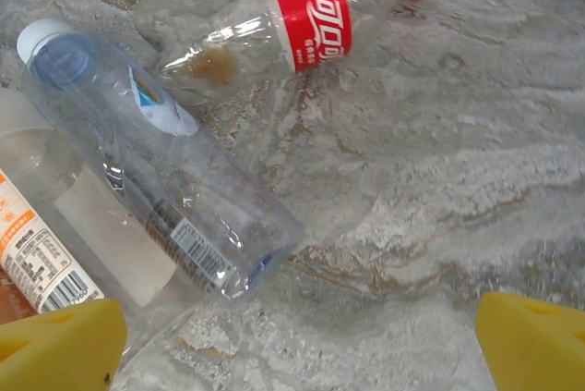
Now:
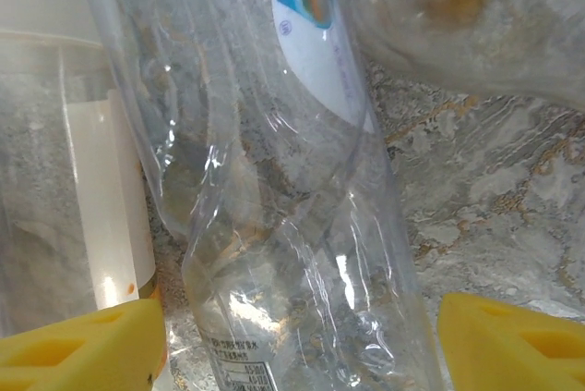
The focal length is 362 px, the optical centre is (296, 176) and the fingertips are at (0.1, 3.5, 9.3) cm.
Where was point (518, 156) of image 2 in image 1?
[289, 107]
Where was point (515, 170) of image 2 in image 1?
[292, 114]
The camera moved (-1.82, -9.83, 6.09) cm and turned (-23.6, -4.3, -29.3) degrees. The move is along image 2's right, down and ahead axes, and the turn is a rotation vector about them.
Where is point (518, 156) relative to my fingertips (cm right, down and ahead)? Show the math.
Match in image 1: (289, 107)
Lens distortion: small
Without the rotation = (289, 107) rotated by (23.6, 4.3, 29.3) degrees = (401, -50)
Disparity in y = -50 - 156 = -206 px
Pixels from centre = -50 - 176 = -226 px
Depth = (focal length × move down - pixels from centre × move ahead) / disparity = (362 × (-9.83) - (-226) × 6.09) / (-206) = (-3558.46 - (-1376.34)) / (-206) = -2182.12 / (-206) = 10.6 cm
Right of the camera = (x - centre x) × depth / focal length = (518 - 296) × 10.6 / 362 = 6.5 cm
Down from the camera = (y - centre y) × depth / focal length = (156 - 176) × 10.6 / 362 = -0.6 cm
From the fingertips = (right, down, depth) - fingertips = (6.5, -0.6, 10.6) - (0.1, 3.5, 9.3) = (6.4, -4.1, 1.3) cm
If I closed now, would that point be between the fingertips? no
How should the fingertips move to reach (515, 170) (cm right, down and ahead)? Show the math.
Match in image 1: (292, 114)
Lens distortion: small
Without the rotation = (292, 114) rotated by (23.6, 4.3, 29.3) degrees = (399, -40)
Disparity in y = -40 - 170 = -210 px
Pixels from centre = -40 - 176 = -216 px
Depth = (focal length × move down - pixels from centre × move ahead) / disparity = (362 × (-9.83) - (-216) × 6.09) / (-210) = (-3558.46 - (-1315.44)) / (-210) = -2243.02 / (-210) = 10.7 cm
Right of the camera = (x - centre x) × depth / focal length = (515 - 296) × 10.7 / 362 = 6.5 cm
Down from the camera = (y - centre y) × depth / focal length = (170 - 176) × 10.7 / 362 = -0.2 cm
From the fingertips = (right, down, depth) - fingertips = (6.5, -0.2, 10.7) - (0.1, 3.5, 9.3) = (6.4, -3.7, 1.4) cm
If I closed now, would that point be between the fingertips? no
